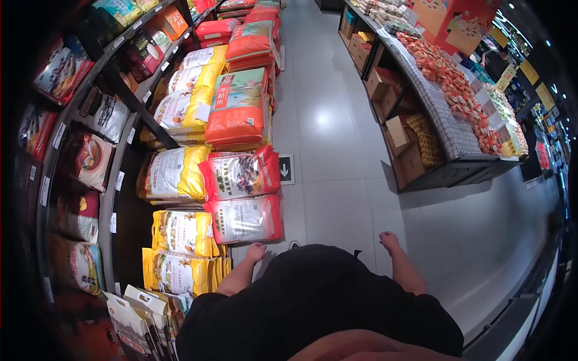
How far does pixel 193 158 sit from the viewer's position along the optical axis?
45.93 inches

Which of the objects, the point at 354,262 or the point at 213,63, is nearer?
the point at 354,262

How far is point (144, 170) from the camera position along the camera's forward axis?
1.096 m

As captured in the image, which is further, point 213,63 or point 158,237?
point 213,63

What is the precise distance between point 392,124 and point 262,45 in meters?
1.358

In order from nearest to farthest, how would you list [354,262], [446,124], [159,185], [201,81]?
1. [354,262]
2. [446,124]
3. [159,185]
4. [201,81]

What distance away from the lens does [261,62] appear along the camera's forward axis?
4.282ft

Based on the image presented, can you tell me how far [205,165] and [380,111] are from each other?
1956mm

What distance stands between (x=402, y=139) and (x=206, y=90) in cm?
171.9

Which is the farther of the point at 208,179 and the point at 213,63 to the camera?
the point at 213,63

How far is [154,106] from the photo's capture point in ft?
3.595

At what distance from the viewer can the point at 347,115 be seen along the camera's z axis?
2.046 meters

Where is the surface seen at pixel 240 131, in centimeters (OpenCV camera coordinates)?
(-35.2, -29.9, 103.9)

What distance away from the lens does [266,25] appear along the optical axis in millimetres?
1219

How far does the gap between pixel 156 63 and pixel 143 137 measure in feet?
1.889

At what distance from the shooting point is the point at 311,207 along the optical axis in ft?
5.517

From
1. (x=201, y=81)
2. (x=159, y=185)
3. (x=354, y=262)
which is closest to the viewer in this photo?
(x=354, y=262)

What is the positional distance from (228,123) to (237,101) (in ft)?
0.545

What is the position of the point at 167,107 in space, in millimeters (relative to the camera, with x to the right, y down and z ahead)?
(-1009, -567, 1067)

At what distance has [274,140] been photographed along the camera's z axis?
6.087 feet

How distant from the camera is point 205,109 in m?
1.107

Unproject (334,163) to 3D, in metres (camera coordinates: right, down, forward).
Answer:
(0.347, -0.183, 1.840)

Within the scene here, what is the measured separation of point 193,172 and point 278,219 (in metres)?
0.670
